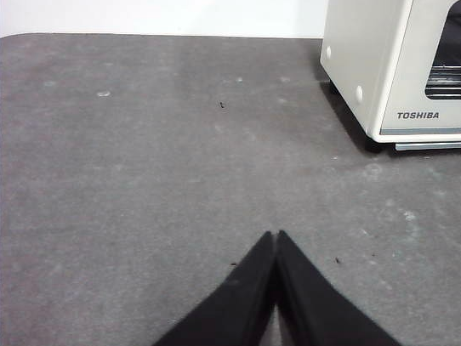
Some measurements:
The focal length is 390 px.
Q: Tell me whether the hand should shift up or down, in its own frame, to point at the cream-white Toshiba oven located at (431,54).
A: In the tool frame, the vertical direction toward the cream-white Toshiba oven located at (431,54) is up.
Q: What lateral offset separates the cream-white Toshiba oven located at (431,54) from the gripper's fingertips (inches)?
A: The TCP must translate sideways to align with the cream-white Toshiba oven located at (431,54), by 5.2 inches right.
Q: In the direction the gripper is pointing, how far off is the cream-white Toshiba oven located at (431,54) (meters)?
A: The gripper's remaining advance to be level with the cream-white Toshiba oven located at (431,54) is 0.232 meters.
